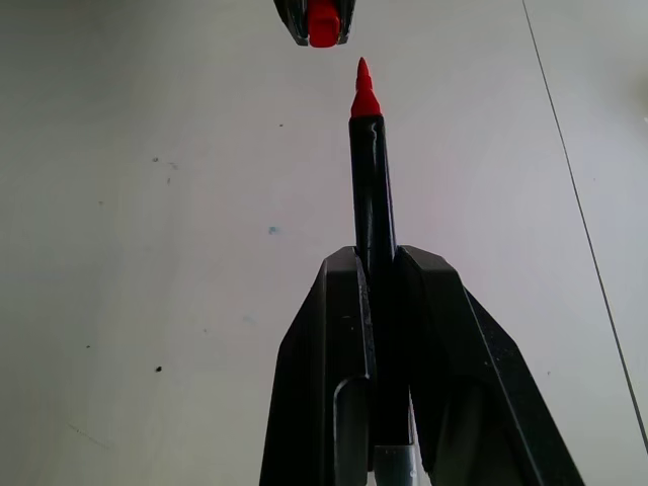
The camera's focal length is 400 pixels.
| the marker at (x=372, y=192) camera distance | 94 millimeters |
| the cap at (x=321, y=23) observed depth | 110 millimeters |
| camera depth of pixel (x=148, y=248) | 164 millimeters |
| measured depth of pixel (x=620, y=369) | 211 millimeters |
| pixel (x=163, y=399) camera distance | 144 millimeters |
